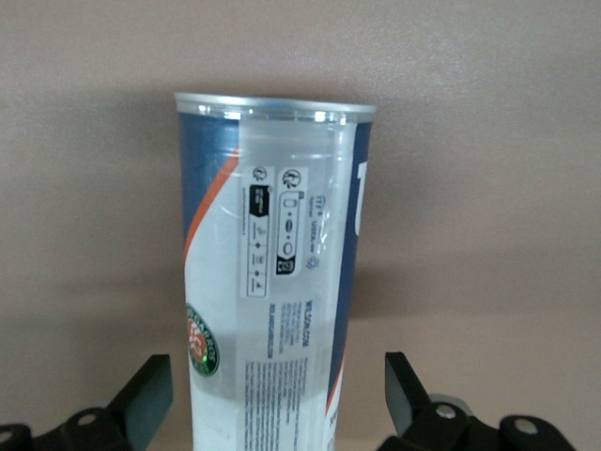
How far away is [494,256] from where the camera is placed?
7.60 inches

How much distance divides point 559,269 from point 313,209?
6.18 inches

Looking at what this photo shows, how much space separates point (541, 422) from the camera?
96mm

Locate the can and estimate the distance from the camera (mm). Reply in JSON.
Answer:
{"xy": [272, 272], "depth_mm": 122}

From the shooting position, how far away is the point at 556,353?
21.1 centimetres

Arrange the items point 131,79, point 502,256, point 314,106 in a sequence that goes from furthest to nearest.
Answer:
point 502,256 → point 131,79 → point 314,106

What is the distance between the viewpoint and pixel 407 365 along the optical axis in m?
0.135

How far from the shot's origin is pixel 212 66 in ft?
0.552

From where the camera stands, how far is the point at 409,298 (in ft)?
0.667

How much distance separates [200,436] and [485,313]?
0.528 ft

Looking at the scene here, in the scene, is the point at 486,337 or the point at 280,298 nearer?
the point at 280,298

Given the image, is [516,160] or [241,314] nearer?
[241,314]

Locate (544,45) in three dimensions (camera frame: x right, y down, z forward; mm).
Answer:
(107, -80, 160)

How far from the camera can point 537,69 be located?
16.3cm

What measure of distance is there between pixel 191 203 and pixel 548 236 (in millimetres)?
179

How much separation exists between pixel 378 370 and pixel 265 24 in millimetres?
198

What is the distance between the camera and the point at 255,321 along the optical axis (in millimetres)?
127

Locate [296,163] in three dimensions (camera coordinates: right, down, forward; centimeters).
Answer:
(-0.2, -1.9, 11.2)
